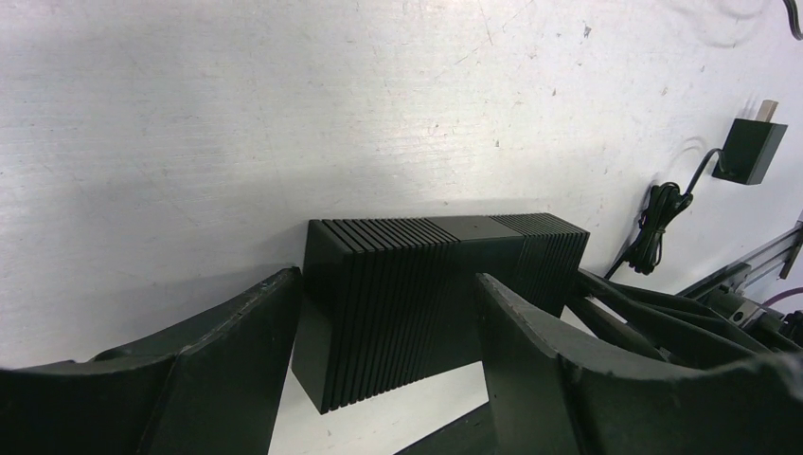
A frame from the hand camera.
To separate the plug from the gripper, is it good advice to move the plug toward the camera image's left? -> no
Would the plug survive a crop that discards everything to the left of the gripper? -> yes
